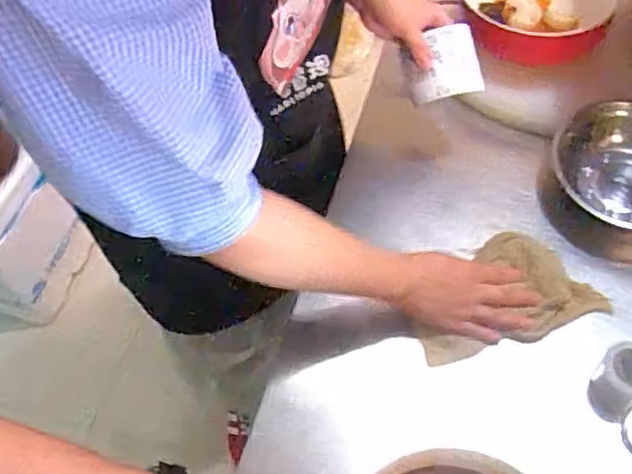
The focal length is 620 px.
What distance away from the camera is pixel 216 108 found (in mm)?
435

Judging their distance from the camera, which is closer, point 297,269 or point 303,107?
point 297,269

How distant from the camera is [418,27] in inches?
28.09

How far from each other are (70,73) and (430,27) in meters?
0.46

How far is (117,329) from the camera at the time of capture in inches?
65.15

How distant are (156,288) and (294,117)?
1.297 ft

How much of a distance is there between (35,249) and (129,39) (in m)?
1.32

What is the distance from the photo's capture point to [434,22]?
0.71 m

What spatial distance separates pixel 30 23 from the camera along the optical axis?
1.190 feet

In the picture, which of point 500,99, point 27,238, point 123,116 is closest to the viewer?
point 123,116

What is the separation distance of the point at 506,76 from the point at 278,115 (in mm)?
322

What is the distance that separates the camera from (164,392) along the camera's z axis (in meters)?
1.66

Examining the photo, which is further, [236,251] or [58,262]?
[58,262]

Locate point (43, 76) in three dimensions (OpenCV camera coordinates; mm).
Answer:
(-159, -95, 383)

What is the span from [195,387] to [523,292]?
1.20 metres

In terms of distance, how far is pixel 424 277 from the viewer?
605mm

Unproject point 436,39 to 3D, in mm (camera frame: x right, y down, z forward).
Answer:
(142, -233, 709)

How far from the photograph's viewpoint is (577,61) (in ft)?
2.45

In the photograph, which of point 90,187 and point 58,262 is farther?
point 58,262

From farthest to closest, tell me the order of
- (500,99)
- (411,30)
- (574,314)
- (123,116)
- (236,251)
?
(500,99), (411,30), (574,314), (236,251), (123,116)

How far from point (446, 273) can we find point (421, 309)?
4.5 cm

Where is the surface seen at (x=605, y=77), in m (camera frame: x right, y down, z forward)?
(0.362, -0.200, 0.731)

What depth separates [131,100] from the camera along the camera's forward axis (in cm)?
38.7
